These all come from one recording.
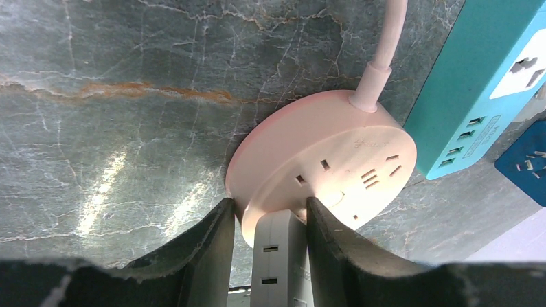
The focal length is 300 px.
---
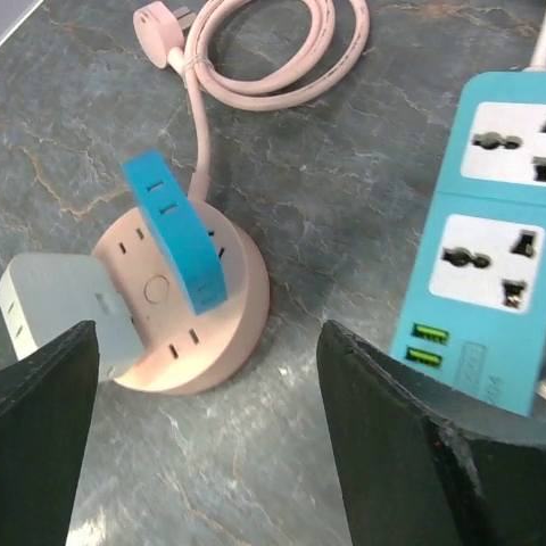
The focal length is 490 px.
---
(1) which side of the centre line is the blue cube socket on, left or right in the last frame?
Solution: left
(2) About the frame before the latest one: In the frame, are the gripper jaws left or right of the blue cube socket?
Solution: left
